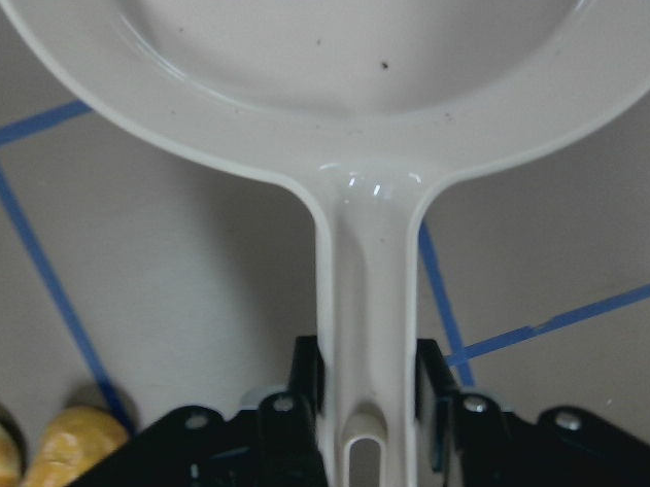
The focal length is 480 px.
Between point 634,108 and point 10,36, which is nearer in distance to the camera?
point 10,36

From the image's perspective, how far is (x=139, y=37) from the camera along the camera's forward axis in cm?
16.2

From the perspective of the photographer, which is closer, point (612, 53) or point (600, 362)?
point (612, 53)

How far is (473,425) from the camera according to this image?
93 mm

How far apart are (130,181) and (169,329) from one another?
103 millimetres

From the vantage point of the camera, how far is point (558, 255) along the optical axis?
0.333m

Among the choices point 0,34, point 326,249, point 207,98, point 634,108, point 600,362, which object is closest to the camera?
point 326,249

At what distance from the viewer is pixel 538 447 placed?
0.292 feet

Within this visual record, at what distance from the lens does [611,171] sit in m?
0.326

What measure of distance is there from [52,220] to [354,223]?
0.826ft

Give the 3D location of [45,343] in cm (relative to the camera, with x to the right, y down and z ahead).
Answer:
(-19.0, 6.8, 32.5)

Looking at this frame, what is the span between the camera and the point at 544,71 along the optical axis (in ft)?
0.515

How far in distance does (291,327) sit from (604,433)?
25.6cm

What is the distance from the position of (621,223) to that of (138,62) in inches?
12.80

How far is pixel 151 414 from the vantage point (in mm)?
337

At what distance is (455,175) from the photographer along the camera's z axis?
0.462ft

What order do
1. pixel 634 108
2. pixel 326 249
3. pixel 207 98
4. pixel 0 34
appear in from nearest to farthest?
pixel 326 249
pixel 207 98
pixel 0 34
pixel 634 108

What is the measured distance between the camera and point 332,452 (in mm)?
139

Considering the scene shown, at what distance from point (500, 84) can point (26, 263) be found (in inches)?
12.05

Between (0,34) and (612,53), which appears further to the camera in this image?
(0,34)

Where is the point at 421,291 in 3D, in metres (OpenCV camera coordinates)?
(0.068, 0.034, 0.332)

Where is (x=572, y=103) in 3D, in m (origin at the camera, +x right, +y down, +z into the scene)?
(0.075, -0.043, 0.144)

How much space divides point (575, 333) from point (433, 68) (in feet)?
0.849
